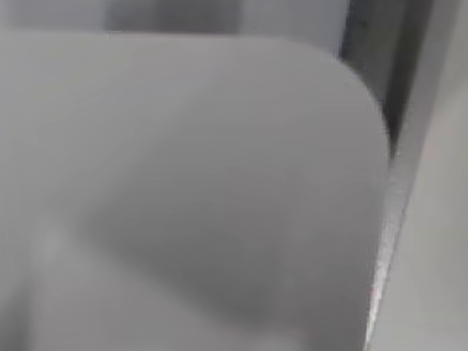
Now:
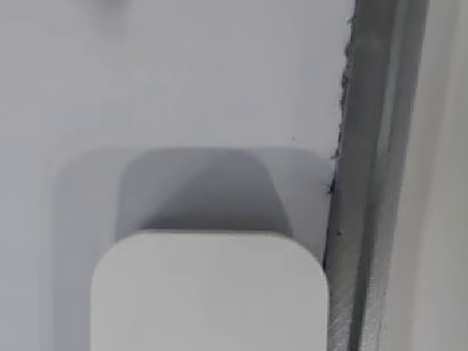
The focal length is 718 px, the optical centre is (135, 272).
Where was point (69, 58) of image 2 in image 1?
out of view
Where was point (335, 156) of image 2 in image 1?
out of view
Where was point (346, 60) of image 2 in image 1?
out of view
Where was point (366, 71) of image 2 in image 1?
out of view
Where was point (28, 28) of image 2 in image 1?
out of view
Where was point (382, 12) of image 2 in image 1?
out of view
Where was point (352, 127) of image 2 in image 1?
out of view
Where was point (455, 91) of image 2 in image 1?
out of view
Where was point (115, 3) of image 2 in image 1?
out of view
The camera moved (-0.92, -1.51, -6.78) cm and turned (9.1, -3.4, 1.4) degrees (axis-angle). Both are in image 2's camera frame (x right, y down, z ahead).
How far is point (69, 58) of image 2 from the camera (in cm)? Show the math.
Same point in image 1: out of view, so can't triangulate
Depth: about 19.0 cm
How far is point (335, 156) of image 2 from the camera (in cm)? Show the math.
Same point in image 1: out of view, so can't triangulate
Depth: about 19.0 cm
